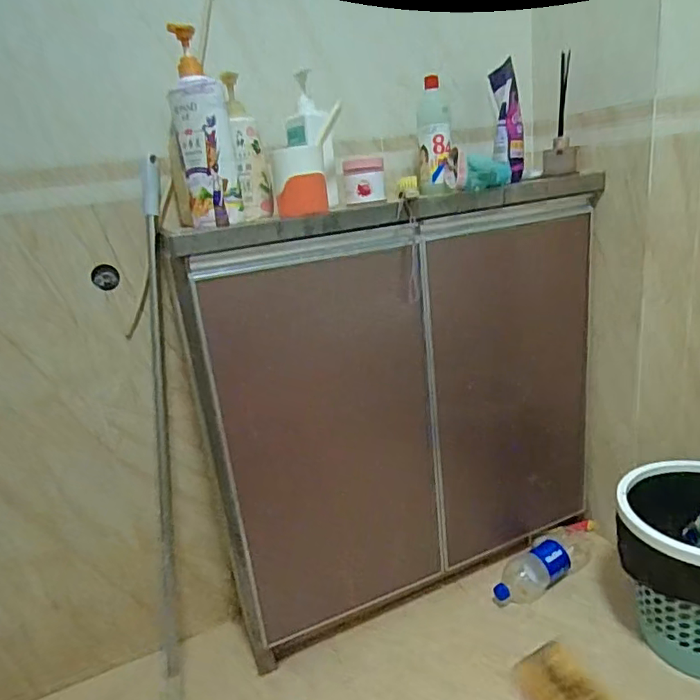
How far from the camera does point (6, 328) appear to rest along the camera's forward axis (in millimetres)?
839

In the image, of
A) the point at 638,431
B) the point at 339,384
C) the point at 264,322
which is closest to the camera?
the point at 264,322

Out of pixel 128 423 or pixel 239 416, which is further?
pixel 128 423

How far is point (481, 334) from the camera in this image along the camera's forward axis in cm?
105.4

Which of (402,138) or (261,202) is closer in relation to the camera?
(261,202)

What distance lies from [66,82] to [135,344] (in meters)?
0.412

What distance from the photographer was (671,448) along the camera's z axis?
1.047 metres

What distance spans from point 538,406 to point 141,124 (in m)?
0.917

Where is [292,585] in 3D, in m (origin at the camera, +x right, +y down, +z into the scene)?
(-0.103, 0.419, 0.944)

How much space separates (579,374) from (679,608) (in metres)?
0.447

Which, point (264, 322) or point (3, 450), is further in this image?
point (3, 450)

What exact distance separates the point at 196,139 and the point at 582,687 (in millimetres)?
739

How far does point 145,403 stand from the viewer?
92.3 cm

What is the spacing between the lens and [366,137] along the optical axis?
3.264 ft

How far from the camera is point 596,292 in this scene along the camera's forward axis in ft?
3.394

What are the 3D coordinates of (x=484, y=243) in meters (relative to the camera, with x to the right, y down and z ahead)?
(0.252, -0.199, 0.991)

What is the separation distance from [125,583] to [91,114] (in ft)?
2.792

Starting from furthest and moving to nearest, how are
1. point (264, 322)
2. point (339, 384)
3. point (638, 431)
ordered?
point (638, 431) > point (339, 384) > point (264, 322)

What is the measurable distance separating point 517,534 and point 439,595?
215mm

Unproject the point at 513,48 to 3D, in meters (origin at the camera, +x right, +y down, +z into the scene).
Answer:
(0.324, -0.598, 1.053)

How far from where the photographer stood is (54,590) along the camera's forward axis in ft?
3.320

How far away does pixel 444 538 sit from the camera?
106.0 centimetres

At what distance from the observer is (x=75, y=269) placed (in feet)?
2.809
